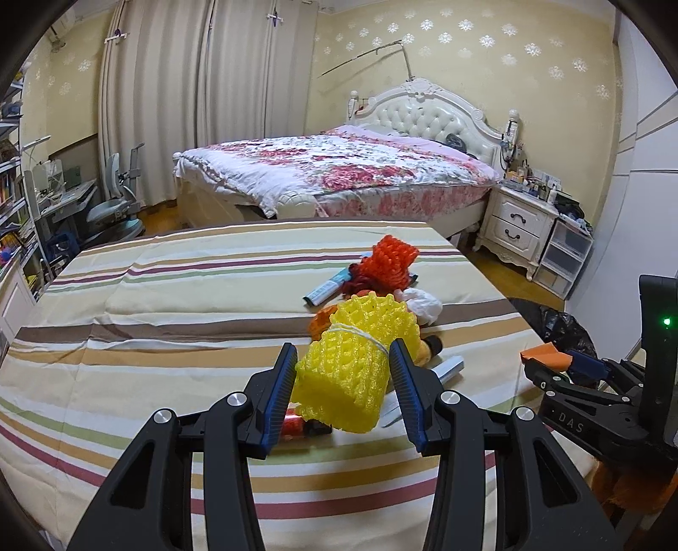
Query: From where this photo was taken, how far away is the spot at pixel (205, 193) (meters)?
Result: About 1.093 meters.
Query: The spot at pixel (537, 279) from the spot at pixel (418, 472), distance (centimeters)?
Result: Roughly 197.4 centimeters.
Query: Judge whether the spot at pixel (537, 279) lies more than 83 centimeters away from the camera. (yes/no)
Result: yes
